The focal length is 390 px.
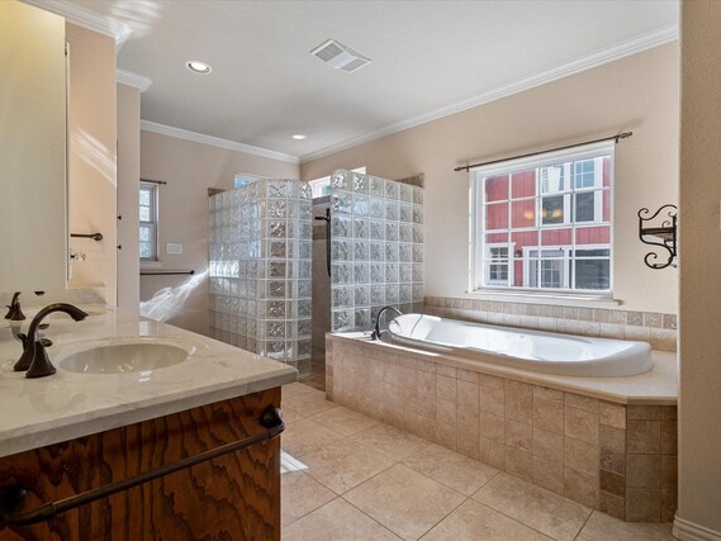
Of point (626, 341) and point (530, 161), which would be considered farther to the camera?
point (530, 161)

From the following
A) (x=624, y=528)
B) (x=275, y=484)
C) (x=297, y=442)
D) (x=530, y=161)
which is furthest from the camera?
(x=530, y=161)

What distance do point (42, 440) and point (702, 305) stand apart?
1966 millimetres

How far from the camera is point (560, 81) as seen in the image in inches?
112

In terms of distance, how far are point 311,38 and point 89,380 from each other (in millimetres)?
2434

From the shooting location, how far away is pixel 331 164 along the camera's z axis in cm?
473

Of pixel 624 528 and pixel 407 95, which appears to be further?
pixel 407 95

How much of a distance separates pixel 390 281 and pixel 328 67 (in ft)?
5.88

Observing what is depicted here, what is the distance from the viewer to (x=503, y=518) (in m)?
1.62

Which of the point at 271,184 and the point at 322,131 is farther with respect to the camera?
the point at 322,131

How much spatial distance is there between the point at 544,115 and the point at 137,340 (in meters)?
3.03

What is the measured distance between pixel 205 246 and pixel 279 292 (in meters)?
1.36

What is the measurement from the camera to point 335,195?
3131 millimetres

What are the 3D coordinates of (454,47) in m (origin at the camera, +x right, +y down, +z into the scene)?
(0.62, -1.48, 2.57)

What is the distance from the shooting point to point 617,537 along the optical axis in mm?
1506

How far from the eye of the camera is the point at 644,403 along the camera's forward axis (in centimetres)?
158

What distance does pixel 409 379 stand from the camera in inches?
95.3

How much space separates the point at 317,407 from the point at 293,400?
0.73 feet

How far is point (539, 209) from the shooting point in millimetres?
3063

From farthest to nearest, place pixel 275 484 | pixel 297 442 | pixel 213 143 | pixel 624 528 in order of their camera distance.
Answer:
pixel 213 143
pixel 297 442
pixel 624 528
pixel 275 484

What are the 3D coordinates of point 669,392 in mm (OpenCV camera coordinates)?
(1311, 516, 1635)

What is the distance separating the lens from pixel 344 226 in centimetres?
315

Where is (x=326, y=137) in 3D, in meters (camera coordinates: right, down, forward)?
(-0.38, -1.49, 4.35)
